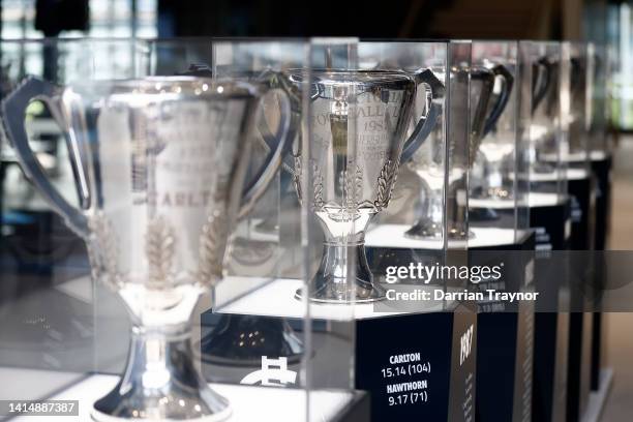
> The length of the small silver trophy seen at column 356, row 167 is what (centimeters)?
37.8
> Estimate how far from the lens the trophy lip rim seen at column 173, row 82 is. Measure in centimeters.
226.7
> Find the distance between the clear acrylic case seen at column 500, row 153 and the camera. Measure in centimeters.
399.2
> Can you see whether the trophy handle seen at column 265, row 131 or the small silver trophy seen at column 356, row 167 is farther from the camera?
small silver trophy
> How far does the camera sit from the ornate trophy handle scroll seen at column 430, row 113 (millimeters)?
3189
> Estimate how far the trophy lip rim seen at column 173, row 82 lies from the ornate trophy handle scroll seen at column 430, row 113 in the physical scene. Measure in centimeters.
100.2
